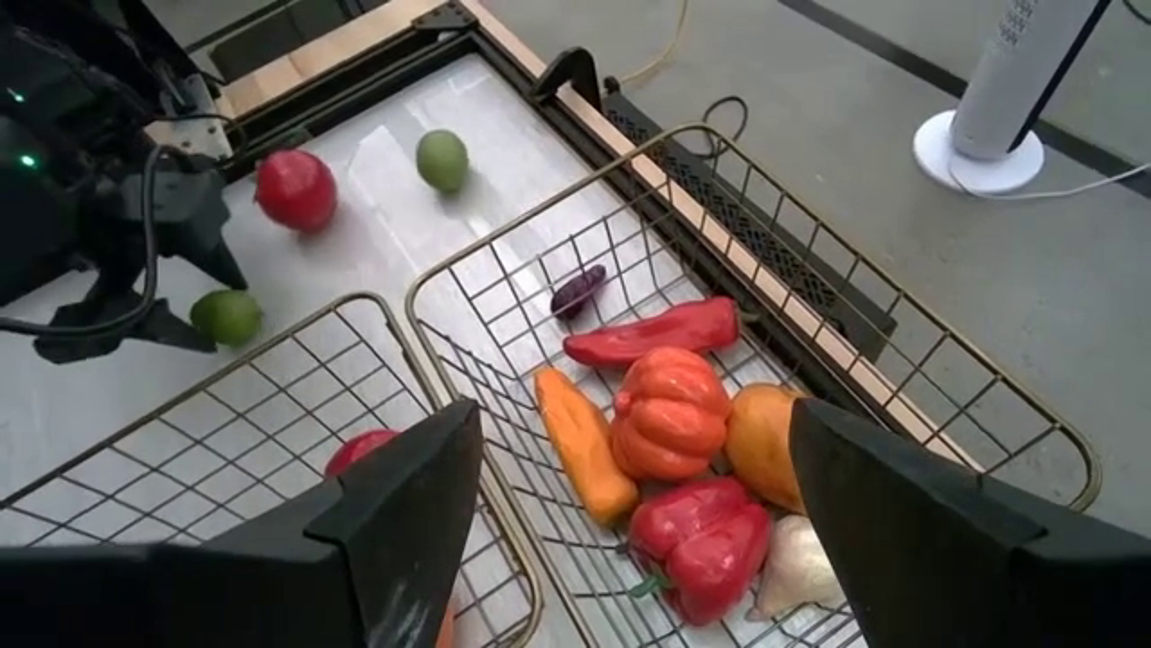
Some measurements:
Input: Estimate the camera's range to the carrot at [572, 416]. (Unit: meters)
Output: Depth: 0.393 meters.
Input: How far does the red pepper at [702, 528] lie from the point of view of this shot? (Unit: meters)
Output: Somewhere near 0.315 meters.
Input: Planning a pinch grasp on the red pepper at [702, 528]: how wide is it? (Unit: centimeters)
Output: It's about 7.0 centimeters across.
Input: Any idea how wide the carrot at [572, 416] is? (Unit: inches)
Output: 1.4 inches
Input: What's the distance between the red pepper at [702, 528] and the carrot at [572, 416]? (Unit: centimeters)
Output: About 11.6 centimeters, straight-line.
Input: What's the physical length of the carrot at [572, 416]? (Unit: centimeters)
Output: My estimate is 11.3 centimeters.
